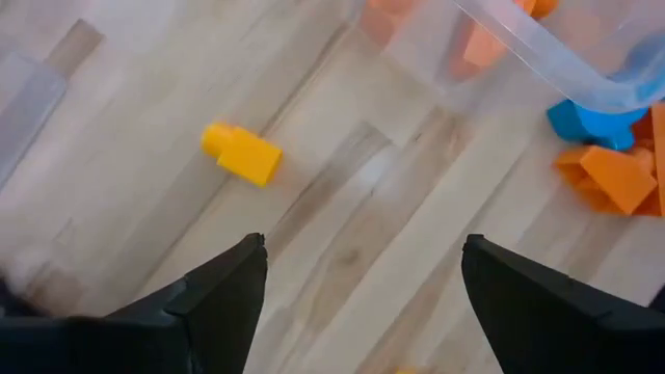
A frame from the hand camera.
Question: Suppose I flip the picture like a mirror. Where does the small yellow block located at (247, 156) land relative to the blue block located at (580, 125): left or right?
Answer: right

Question: From the camera's spot, on which side of the blue block located at (580, 125) should I tell someone to look for the small yellow block located at (247, 156), left or right?
Answer: left

